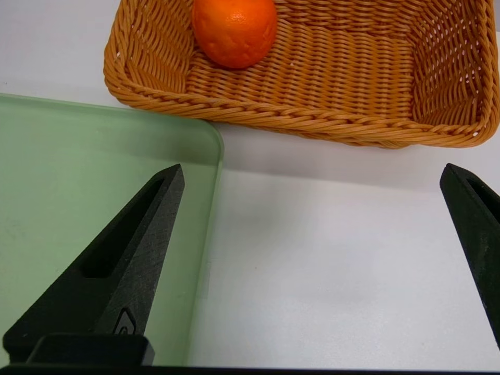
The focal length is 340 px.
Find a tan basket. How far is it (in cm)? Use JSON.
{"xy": [375, 76], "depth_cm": 34.2}
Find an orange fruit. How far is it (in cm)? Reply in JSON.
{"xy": [234, 24], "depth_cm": 27.2}
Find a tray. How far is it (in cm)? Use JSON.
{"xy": [51, 160], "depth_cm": 30.7}
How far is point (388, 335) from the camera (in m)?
0.285
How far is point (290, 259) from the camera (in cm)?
30.0
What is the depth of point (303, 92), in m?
0.333
